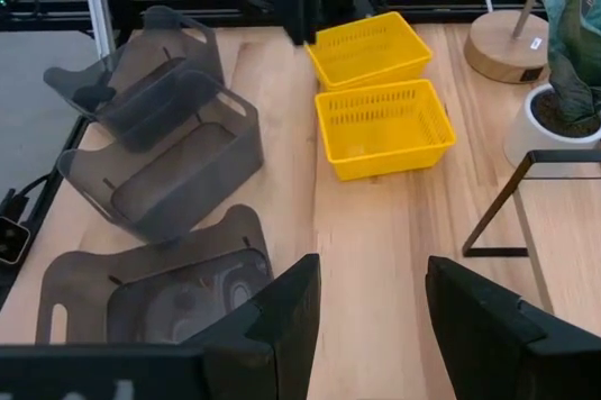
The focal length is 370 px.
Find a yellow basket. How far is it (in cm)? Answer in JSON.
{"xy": [370, 52], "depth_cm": 55.7}
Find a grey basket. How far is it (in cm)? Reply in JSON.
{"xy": [197, 172], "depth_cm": 38.0}
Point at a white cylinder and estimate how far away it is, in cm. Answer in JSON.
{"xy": [529, 136], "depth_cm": 43.0}
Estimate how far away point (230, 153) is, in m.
0.41
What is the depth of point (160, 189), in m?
0.46
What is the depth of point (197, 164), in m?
0.48
